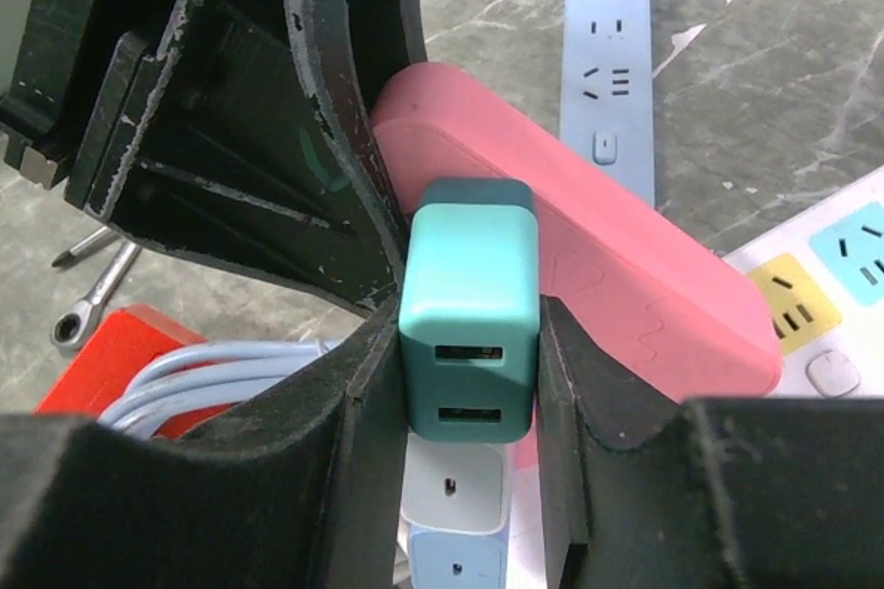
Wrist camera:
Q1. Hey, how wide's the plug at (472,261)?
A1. That'd be about 2.5 centimeters.

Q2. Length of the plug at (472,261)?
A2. around 5.5 centimeters

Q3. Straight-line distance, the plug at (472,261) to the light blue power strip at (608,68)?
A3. The distance is about 21.6 centimeters.

